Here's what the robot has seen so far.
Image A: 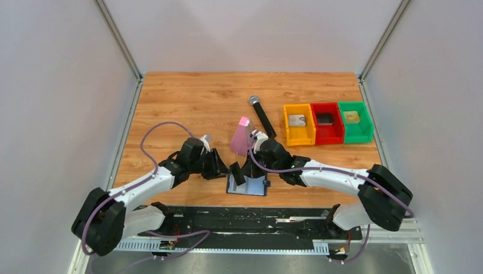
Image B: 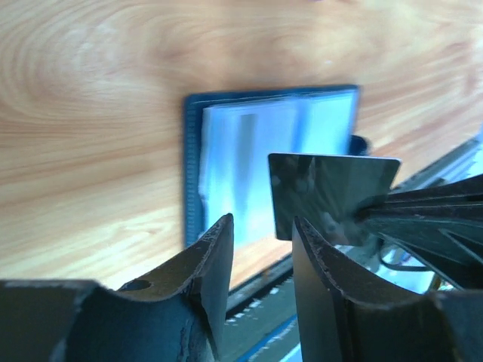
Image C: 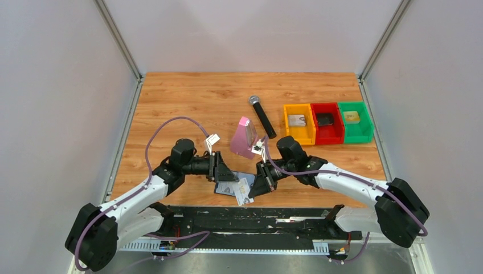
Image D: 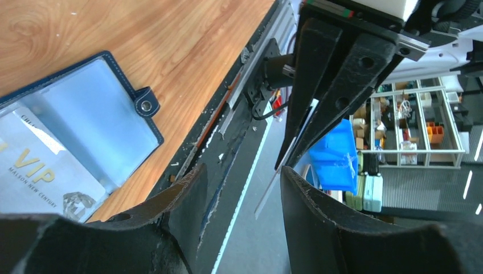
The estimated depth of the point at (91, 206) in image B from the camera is 15.5 cm.
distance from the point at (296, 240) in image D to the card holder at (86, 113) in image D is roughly 18.6 cm
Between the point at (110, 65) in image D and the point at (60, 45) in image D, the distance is 3.8 cm.
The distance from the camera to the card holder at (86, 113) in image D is 19.4 cm.
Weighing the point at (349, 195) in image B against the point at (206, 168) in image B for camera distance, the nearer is the point at (349, 195) in image B.
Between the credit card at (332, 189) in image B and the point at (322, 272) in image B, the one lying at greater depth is the credit card at (332, 189) in image B.
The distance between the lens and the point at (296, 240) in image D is 10.0 cm.
